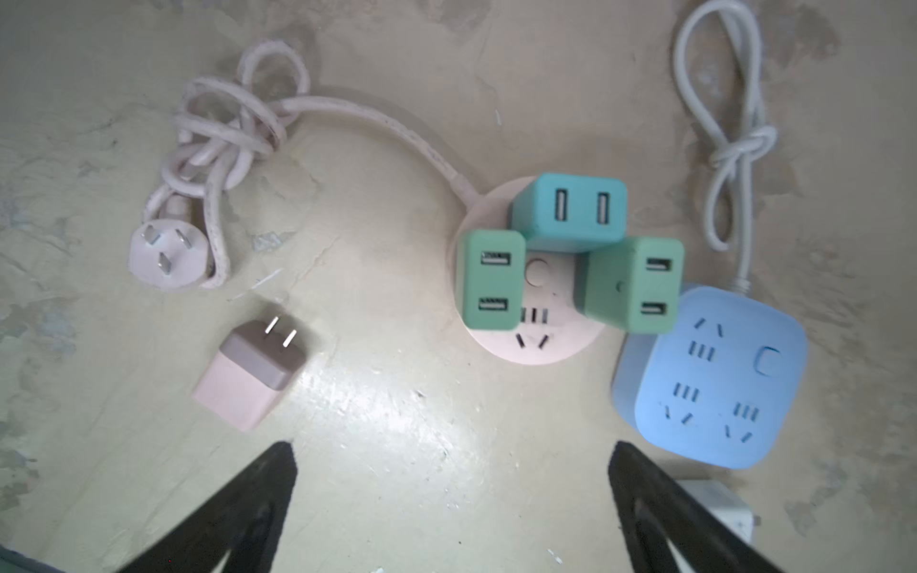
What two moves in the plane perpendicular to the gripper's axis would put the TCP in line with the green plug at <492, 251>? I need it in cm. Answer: To line the gripper up with the green plug at <492, 251> in its own frame, it should move 1.8 cm to the right and 3.7 cm up.
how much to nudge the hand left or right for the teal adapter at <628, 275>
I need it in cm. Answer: Maybe 7.9 cm to the right.
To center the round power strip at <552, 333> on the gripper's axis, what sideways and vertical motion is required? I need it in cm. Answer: Shift 6.0 cm to the right and 2.2 cm down.
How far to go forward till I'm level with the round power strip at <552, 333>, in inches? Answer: 3.7 in along the approach axis.
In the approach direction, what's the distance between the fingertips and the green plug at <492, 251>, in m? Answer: Approx. 0.066 m.
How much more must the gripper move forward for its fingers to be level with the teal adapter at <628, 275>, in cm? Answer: 6.6 cm forward.
